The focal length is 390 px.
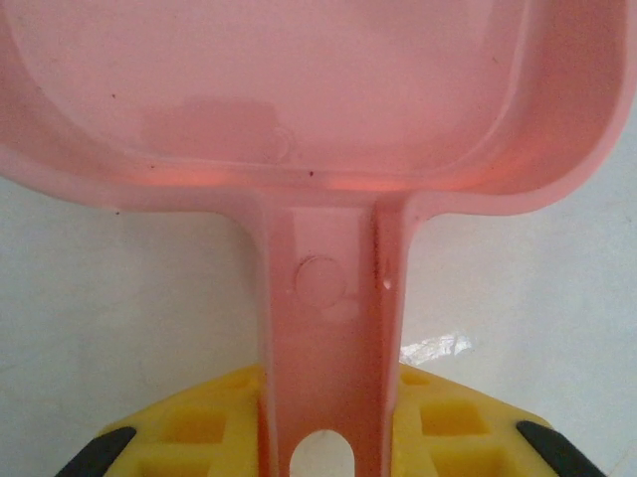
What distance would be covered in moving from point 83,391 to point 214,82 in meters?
0.076

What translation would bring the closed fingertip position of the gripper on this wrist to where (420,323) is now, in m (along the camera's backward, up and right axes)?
(-0.016, 0.011, 0.027)

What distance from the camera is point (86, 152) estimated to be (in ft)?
0.280

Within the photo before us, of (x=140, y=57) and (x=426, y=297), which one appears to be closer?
(x=140, y=57)

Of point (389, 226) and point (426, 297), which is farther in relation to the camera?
point (426, 297)

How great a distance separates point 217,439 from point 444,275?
0.237 feet

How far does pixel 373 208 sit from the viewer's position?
7.1 centimetres

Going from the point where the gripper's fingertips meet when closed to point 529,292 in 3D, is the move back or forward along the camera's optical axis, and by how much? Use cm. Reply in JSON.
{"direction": "forward", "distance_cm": 2.7}

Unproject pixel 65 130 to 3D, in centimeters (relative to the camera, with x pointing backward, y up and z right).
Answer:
(-8.4, 2.3, -5.5)

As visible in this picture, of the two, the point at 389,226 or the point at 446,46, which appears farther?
the point at 446,46

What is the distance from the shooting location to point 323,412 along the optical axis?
73mm

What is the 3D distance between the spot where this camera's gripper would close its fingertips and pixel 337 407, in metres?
0.020

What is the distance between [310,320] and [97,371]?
5.2cm

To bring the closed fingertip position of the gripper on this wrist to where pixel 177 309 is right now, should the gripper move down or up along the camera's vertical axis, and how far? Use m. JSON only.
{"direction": "up", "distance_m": 0.018}

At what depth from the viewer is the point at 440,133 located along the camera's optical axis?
0.107m

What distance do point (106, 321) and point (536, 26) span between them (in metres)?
0.133

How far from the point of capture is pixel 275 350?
0.071 meters

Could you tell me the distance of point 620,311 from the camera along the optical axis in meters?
0.132

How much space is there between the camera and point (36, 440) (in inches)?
3.26

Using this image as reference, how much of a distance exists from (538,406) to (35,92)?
16.1 cm

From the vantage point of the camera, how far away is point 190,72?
0.091 metres

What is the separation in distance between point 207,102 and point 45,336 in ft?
0.206

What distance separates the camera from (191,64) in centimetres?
9.1

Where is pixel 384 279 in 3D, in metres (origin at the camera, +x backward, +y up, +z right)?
(-0.072, -0.008, 0.012)

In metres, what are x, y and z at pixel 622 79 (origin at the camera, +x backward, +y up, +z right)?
(-0.086, 0.035, 0.067)
